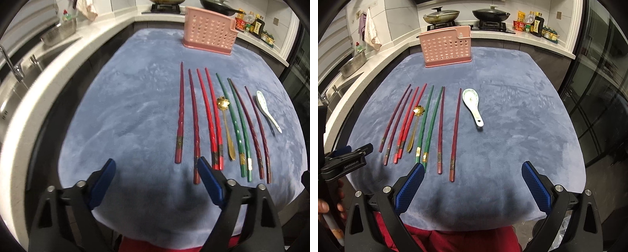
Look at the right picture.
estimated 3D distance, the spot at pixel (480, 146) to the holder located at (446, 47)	36.8 centimeters
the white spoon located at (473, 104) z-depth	27.4 centimeters
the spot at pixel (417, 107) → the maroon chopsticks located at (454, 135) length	12.1 centimeters
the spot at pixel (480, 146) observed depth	22.7 centimeters
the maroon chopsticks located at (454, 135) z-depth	23.8 centimeters
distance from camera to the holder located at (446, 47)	35.0 centimeters
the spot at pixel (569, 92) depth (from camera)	84.7 centimeters
